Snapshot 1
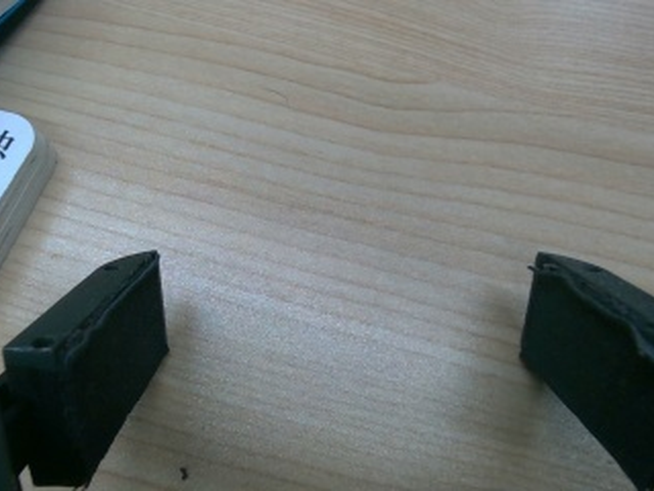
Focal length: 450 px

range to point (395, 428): 95mm.
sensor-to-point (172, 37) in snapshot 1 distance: 135mm.
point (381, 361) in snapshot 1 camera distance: 100mm.
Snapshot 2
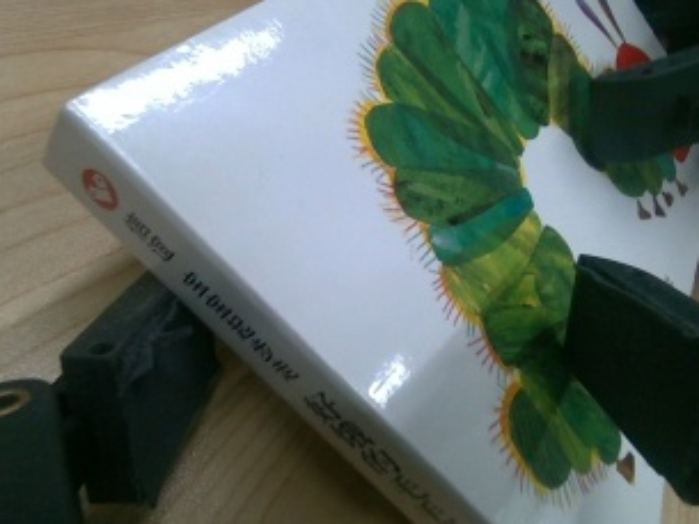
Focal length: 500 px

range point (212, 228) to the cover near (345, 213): 21mm.
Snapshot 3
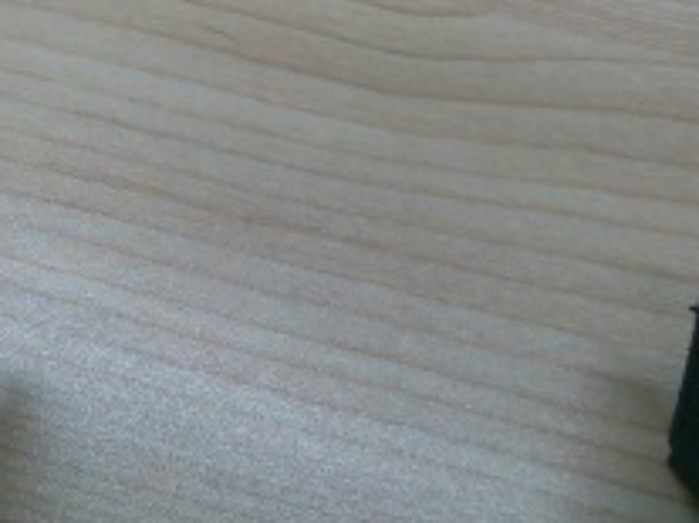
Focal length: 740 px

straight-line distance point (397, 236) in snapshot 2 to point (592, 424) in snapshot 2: 54mm.
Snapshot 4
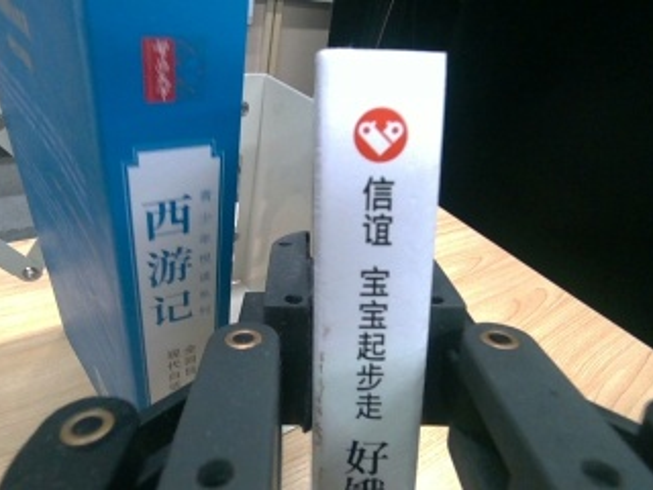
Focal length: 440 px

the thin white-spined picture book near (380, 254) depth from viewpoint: 69mm.
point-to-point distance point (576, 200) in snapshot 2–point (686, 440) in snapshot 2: 61mm.
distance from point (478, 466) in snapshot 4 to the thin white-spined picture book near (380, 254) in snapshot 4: 36mm.
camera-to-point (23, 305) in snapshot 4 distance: 300mm.
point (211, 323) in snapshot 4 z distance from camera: 120mm.
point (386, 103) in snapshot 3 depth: 121mm.
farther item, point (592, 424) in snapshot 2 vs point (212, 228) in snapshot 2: Point (592, 424) in snapshot 2.
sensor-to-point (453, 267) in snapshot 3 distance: 109mm.
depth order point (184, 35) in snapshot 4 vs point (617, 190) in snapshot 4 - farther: Point (617, 190) in snapshot 4.
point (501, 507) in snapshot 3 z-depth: 95mm.
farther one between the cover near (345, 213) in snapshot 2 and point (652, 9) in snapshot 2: Point (652, 9) in snapshot 2.
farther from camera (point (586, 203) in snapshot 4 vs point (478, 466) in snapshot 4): Point (586, 203) in snapshot 4.
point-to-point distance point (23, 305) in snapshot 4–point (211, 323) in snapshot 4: 258mm.
